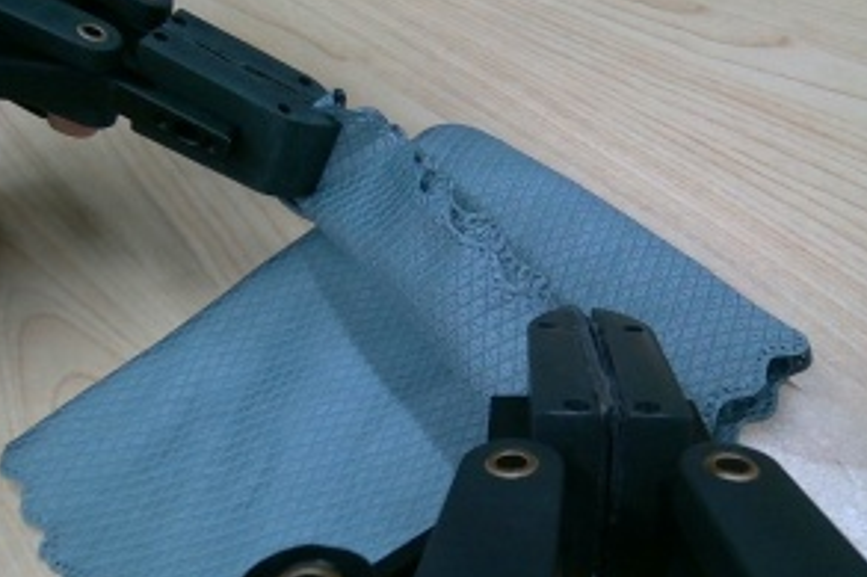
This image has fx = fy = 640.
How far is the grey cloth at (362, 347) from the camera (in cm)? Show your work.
True span ≈ 15.2 cm
Endpoints: (25, 501), (633, 224)
Span in the image = √((633 − 25)² + (501 − 224)²) = 668 px
Depth = focal length × true span ÷ span in the image = 640 × 15.2 ÷ 668 = 14.6 cm
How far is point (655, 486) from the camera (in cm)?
7.7
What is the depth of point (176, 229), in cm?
19.4
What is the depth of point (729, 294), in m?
0.122
